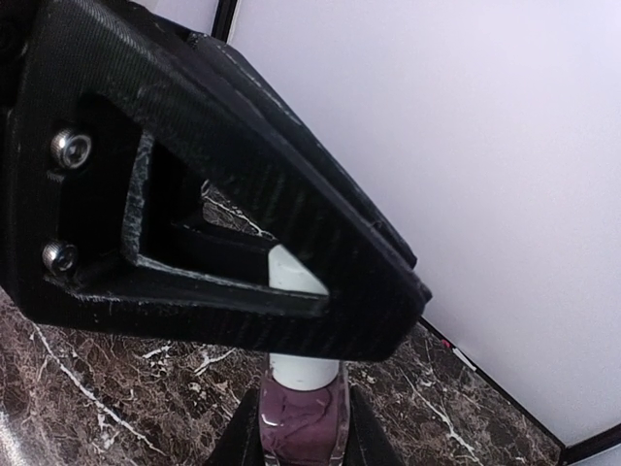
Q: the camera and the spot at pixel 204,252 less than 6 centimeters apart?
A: No
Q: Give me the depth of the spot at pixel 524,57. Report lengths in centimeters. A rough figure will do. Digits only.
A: 35
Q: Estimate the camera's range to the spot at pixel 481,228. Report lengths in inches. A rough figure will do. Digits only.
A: 19
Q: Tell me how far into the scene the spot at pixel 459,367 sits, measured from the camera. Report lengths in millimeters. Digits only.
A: 529
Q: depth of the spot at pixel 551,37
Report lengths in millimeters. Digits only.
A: 308
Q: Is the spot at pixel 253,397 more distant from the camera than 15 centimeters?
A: No
